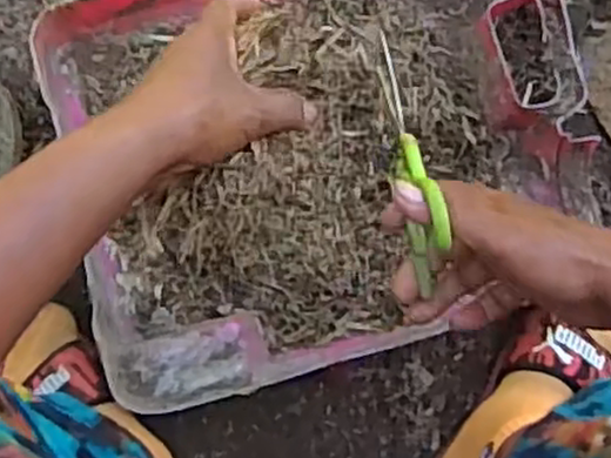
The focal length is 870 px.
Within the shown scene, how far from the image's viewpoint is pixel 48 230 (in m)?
0.39

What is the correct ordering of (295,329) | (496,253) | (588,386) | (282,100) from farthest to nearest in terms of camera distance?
(295,329) > (588,386) > (282,100) > (496,253)

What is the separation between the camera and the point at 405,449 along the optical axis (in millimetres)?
765

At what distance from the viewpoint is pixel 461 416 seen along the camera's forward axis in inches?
30.15

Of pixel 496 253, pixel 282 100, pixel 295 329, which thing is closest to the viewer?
pixel 496 253

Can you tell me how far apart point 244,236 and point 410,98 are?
7.42 inches

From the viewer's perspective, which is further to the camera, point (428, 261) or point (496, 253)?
point (428, 261)

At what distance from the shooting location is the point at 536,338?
720 mm

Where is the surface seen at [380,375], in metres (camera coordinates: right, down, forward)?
(0.066, 0.129, 0.774)

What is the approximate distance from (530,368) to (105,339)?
34.1 cm

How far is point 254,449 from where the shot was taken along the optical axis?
77.1 centimetres

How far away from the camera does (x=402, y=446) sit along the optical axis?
2.512ft

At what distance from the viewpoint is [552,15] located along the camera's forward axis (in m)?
0.72

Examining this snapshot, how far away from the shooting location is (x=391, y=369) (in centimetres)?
77.4

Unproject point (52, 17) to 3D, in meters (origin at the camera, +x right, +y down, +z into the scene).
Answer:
(-0.204, -0.171, 0.705)

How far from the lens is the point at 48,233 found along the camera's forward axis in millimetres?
386

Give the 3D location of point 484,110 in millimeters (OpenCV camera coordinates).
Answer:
(158, -104, 764)

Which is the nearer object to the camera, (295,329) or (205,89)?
(205,89)

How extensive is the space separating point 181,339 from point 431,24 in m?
0.36

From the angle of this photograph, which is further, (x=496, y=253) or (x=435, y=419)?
(x=435, y=419)

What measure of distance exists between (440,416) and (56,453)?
349 millimetres

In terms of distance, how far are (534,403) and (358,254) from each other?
0.19m
